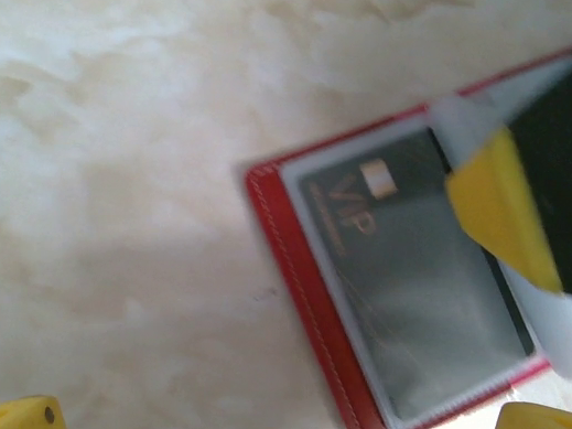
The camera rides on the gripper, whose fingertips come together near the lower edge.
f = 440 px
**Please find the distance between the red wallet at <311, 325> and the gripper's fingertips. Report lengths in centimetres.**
5.6

